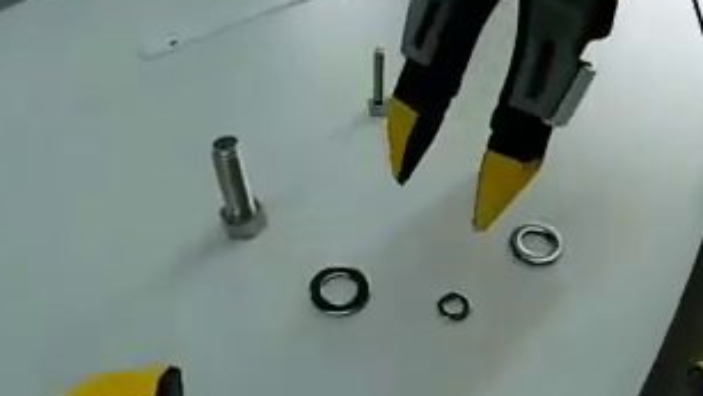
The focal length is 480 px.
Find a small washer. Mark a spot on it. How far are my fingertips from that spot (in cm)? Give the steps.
Where the fingertips would meet: pixel (434, 391), depth ≈ 11.6 cm
Small washer: pixel (326, 278), depth ≈ 27.5 cm
Forward = object depth - fingertip depth = 27.5 - 11.6 = 15.9 cm
Right of the fingertips ≈ -5.9 cm
Down from the fingertips ≈ 0.8 cm
Total distance = √(forward² + right² + down²) = √(15.9² + (-5.9)² + 0.8²) = 17.0 cm
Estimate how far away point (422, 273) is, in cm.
28.5
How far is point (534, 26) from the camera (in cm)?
19.9
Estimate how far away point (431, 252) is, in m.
0.298
